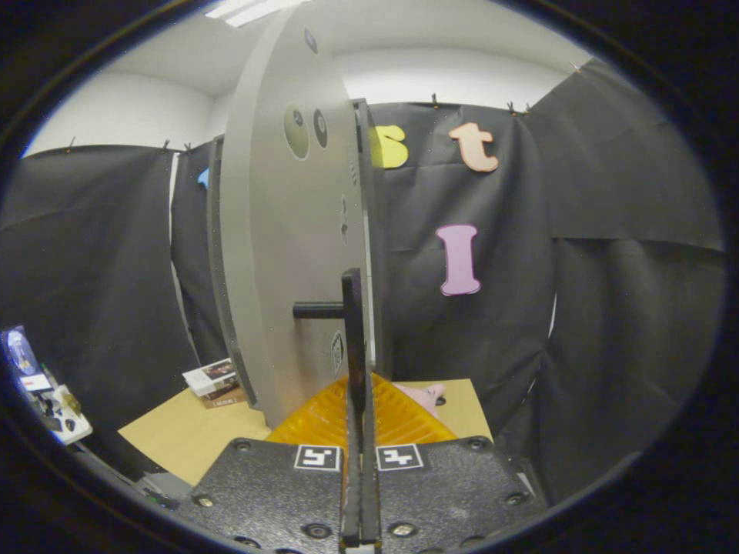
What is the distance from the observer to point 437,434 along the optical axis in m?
0.08

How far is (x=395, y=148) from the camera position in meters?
0.92

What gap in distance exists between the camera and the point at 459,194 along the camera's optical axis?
911mm

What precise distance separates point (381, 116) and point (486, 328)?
3.895 ft

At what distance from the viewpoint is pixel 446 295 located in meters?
0.98

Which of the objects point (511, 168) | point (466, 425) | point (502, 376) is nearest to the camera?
point (466, 425)

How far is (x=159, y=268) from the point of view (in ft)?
3.05

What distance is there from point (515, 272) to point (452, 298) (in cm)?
31.0

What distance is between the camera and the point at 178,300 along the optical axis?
1.02 m

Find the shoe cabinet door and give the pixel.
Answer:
(287,254)

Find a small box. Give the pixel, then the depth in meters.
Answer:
[211,378], 0.674 meters

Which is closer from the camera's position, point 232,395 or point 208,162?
point 232,395

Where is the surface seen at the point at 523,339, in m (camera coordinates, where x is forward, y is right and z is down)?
(0.949, 0.719, 0.326)

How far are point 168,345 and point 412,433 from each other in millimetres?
1386

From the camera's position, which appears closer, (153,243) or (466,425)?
(466,425)

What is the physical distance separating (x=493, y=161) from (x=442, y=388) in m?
1.06

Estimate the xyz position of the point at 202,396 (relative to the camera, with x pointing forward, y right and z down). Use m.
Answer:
(0.636, -0.592, 0.496)

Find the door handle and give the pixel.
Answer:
(352,323)

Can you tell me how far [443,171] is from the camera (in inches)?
35.57

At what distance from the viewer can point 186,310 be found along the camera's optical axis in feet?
3.47
